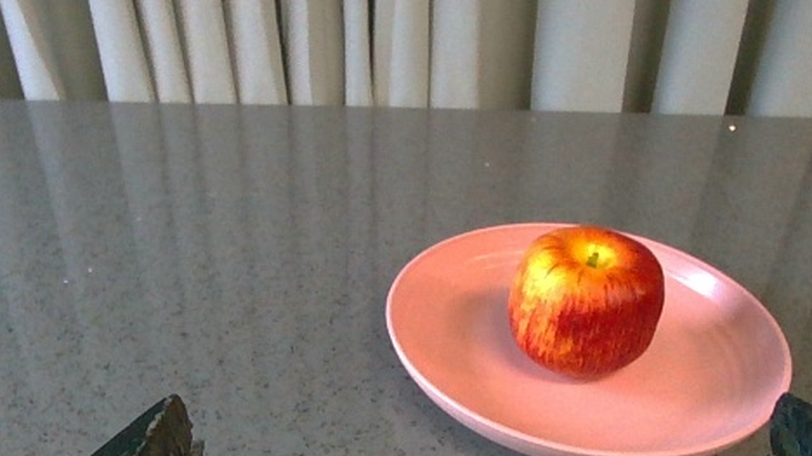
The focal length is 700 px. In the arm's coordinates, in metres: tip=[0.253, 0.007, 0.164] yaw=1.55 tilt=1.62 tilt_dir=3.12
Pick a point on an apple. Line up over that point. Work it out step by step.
Apple: pixel (587, 302)
Going straight down, the gripper lands: below the picture
Offset right in the picture ≈ 0.074 m
Offset up in the picture ≈ 0.180 m
Picture right, in the arm's axes = (cos(yaw), sin(yaw)) = (cos(1.55), sin(1.55)) = (0.021, 1.000)
Picture up, in the arm's axes = (-sin(yaw), cos(yaw)) = (-1.000, 0.021)
Move = offset right · picture right + offset up · picture up = 0.074 · (0.021, 1.000) + 0.180 · (-1.000, 0.021) = (-0.178, 0.078) m
New position = tip + move = (0.253, 0.007) + (-0.178, 0.078) = (0.075, 0.085) m
Length of the move = √((-0.178)² + 0.078²) = 0.194 m
Lined up already (within 0.02 m)? 0.194 ≥ 0.02, so no
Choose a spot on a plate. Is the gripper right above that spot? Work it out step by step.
Plate: pixel (441, 330)
Going straight down, the gripper lands: below the picture
Offset right in the picture ≈ 0.015 m
Offset up in the picture ≈ 0.230 m
Picture right, in the arm's axes = (cos(yaw), sin(yaw)) = (cos(1.55), sin(1.55)) = (0.021, 1.000)
Picture up, in the arm's axes = (-sin(yaw), cos(yaw)) = (-1.000, 0.021)
Move = offset right · picture right + offset up · picture up = 0.015 · (0.021, 1.000) + 0.230 · (-1.000, 0.021) = (-0.230, 0.020) m
New position = tip + move = (0.253, 0.007) + (-0.230, 0.020) = (0.023, 0.027) m
Length of the move = √((-0.230)² + 0.020²) = 0.231 m
Lined up (within 0.02 m)? 0.231 ≥ 0.02, so no
